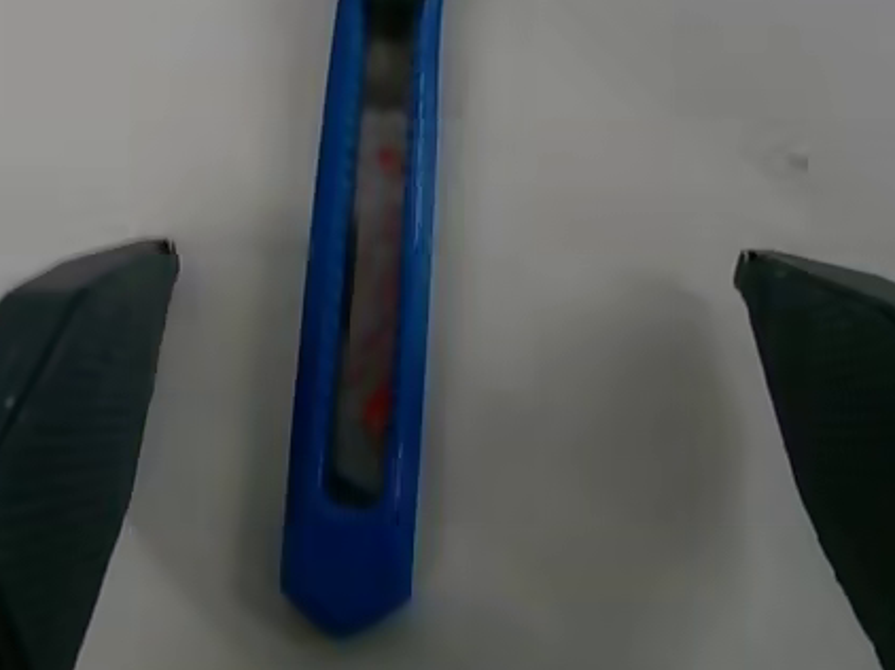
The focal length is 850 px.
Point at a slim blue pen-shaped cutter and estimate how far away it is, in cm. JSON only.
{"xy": [365, 310], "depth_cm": 9.9}
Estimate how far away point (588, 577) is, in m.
0.09
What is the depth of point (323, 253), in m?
0.10
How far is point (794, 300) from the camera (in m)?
0.09
